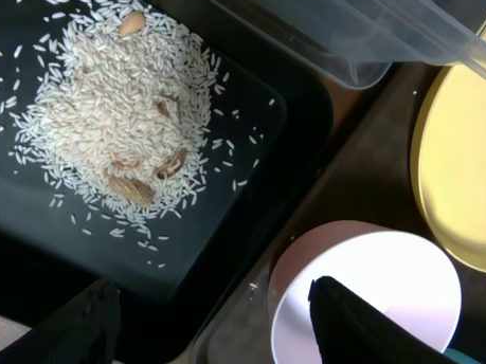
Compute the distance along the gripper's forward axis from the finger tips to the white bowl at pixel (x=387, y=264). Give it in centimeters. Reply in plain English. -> Approx. 10.7 centimetres.
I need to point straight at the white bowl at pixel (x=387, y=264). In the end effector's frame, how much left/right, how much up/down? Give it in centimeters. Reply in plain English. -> You'd move 11.6 centimetres to the right and 8.1 centimetres down.
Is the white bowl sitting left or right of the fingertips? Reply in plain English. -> Right, that's it.
